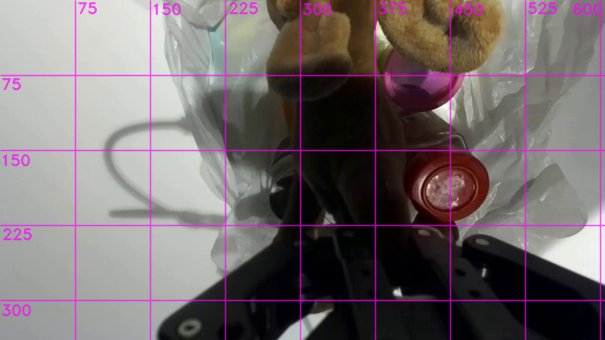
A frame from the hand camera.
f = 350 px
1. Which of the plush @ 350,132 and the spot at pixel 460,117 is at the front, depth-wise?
the plush @ 350,132
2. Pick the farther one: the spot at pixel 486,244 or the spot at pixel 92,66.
the spot at pixel 92,66
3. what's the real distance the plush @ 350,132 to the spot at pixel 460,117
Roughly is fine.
17 centimeters
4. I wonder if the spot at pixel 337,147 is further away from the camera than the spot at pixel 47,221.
no
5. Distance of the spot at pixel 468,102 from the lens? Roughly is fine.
26 centimeters
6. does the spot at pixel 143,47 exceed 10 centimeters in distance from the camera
yes
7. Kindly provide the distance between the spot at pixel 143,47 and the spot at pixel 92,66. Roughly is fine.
5 centimeters
